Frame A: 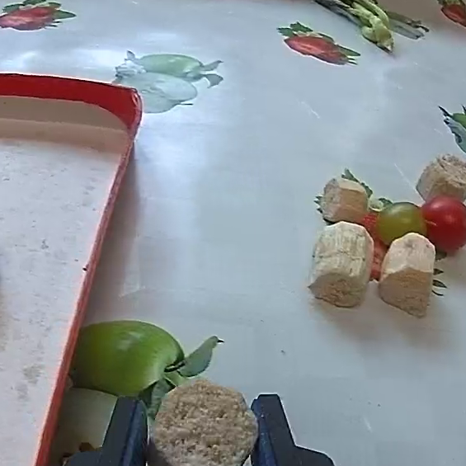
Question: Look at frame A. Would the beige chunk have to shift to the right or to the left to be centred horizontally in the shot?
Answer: left

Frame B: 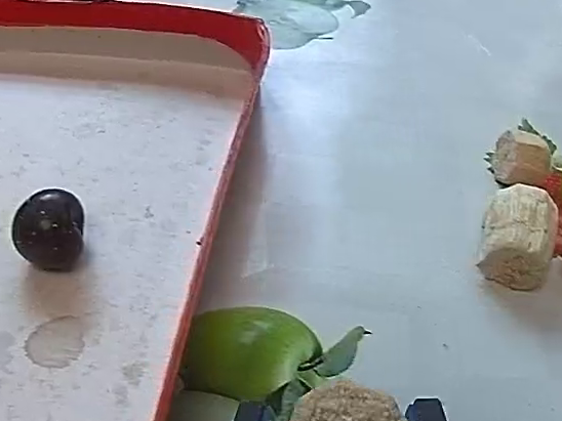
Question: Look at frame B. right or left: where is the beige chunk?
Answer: right

